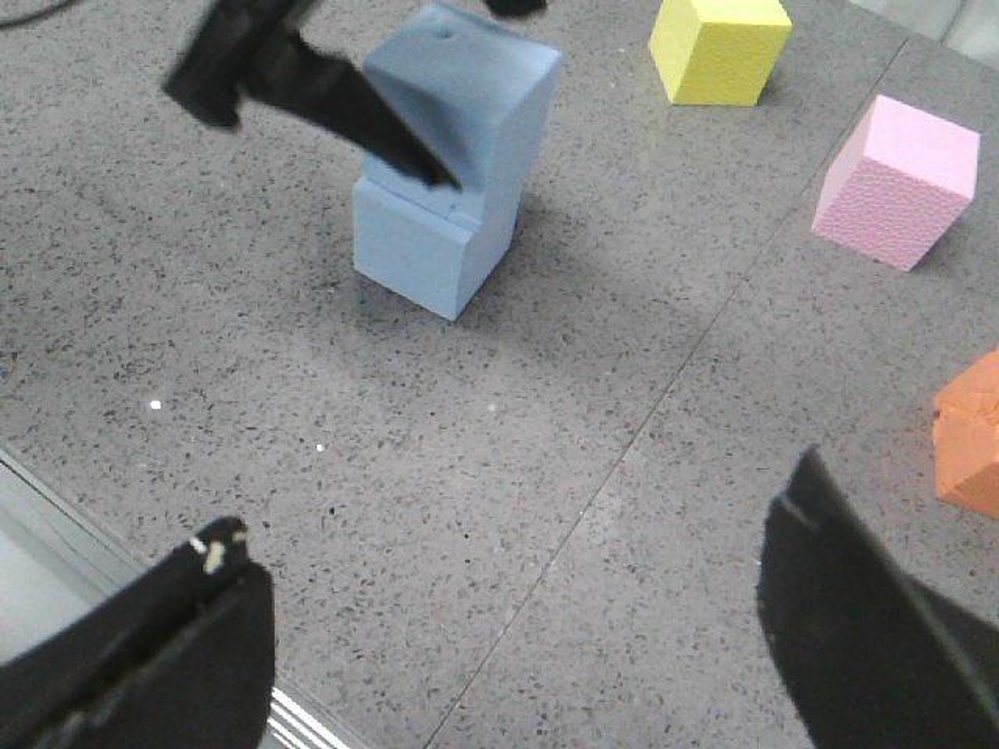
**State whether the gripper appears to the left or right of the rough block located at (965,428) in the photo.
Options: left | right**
left

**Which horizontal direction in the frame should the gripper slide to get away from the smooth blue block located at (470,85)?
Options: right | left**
right

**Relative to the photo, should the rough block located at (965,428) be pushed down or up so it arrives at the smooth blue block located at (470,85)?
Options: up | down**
up

